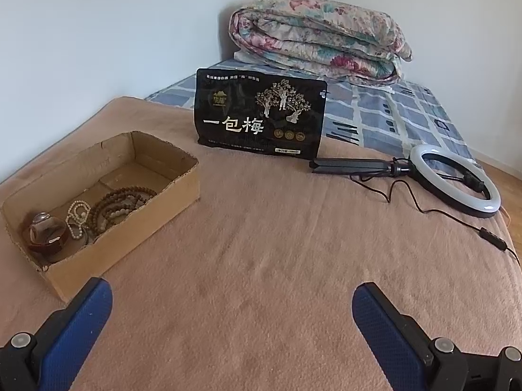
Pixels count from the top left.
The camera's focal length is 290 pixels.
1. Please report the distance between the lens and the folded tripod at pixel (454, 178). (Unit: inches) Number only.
20.0
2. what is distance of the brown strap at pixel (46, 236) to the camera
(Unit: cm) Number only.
32.9
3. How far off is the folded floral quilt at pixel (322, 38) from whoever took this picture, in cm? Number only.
98.1
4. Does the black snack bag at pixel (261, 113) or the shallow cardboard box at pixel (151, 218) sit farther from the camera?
black snack bag
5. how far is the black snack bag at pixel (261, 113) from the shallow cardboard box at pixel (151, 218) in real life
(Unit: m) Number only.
0.281
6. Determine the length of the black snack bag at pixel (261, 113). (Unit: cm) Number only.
23.6
